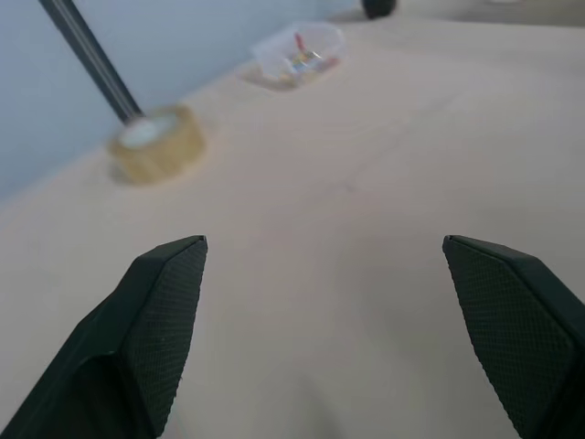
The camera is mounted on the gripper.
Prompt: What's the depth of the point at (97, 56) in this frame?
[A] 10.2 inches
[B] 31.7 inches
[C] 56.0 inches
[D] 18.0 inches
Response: [B]

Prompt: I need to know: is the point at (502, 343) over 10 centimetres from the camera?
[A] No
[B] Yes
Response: [A]

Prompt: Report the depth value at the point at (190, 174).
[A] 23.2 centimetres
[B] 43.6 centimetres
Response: [B]

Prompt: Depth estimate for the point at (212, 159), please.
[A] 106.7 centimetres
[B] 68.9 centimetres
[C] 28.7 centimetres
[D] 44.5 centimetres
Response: [D]

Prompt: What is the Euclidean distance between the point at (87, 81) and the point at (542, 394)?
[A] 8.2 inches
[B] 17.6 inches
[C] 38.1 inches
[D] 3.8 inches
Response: [C]

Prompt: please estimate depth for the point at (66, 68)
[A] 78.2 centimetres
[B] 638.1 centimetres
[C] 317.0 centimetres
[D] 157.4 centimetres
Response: [A]

